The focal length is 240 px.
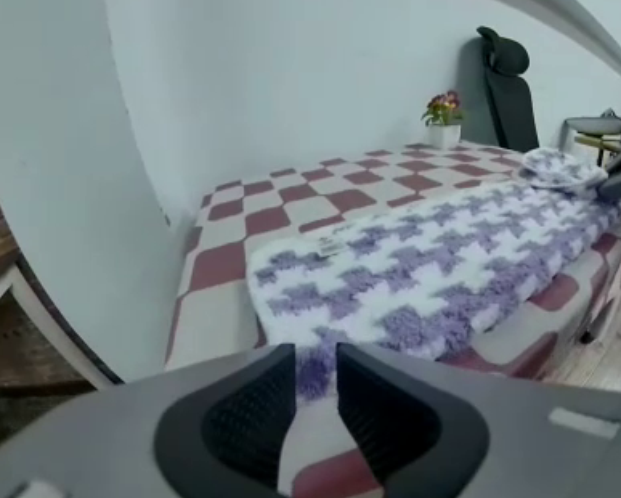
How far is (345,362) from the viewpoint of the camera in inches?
3.80

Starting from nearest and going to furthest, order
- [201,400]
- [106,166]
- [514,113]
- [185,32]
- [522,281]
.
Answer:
1. [201,400]
2. [522,281]
3. [106,166]
4. [185,32]
5. [514,113]

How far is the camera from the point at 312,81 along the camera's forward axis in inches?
22.25

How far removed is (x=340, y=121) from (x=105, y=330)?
0.886 m

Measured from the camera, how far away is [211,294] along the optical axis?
232 millimetres

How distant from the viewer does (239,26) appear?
1.471ft

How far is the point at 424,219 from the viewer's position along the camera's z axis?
0.247 m

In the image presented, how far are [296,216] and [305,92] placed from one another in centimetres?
43.6

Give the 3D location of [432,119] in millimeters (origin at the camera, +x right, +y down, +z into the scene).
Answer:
(338, -355, 566)

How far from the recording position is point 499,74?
22.68 inches

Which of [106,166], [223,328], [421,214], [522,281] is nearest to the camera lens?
[522,281]

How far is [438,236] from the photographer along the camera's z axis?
215 mm

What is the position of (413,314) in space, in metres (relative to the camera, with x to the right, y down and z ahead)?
(0.067, 0.044, 0.150)

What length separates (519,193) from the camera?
26.4 centimetres

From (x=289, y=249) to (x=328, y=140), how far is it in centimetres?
52.9

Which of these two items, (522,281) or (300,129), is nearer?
(522,281)

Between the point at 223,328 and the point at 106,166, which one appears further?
the point at 106,166

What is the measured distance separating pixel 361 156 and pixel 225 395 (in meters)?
0.647

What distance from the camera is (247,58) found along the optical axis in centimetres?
49.5

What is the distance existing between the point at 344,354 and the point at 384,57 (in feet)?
2.644

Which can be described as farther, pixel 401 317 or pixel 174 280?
pixel 174 280

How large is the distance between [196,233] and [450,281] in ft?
1.126

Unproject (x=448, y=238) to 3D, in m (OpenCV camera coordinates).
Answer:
(0.131, -0.008, 0.210)
